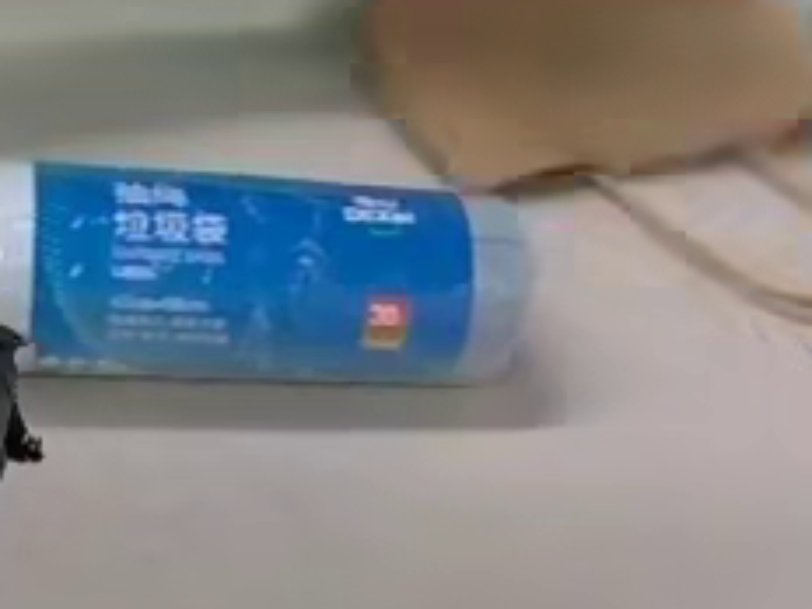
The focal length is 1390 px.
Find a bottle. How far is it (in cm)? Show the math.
Location: (127, 271)
Edge pixels: (248, 378), (257, 179)
Size in pixels = √((257 - 248)² + (378 - 179)²) = 199 px
Actual size ≈ 5.1 cm
Distance = focal length · actual size / size in pixels = 1390 · 5.1 / 199 = 35.6 cm
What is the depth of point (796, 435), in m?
0.387
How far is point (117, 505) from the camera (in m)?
0.324
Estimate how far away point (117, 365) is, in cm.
34.6
